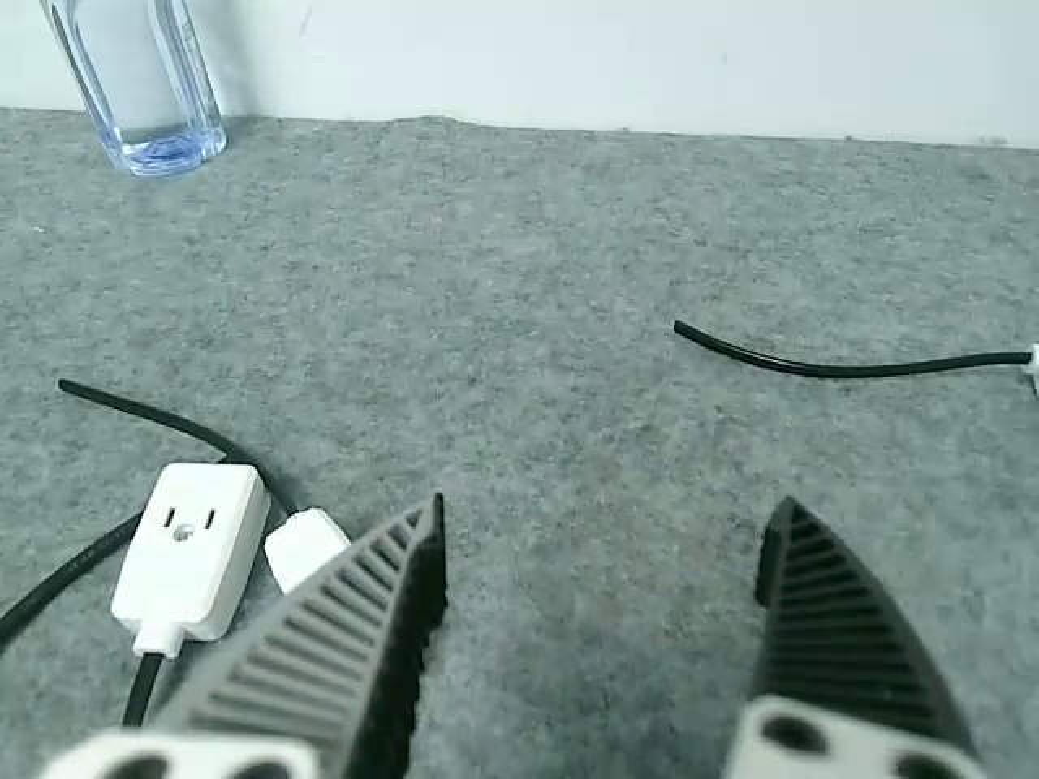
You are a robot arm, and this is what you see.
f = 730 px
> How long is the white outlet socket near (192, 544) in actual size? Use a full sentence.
The longest side of the white outlet socket near (192, 544) is approximately 57 millimeters.
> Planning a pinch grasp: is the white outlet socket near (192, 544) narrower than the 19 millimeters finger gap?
no
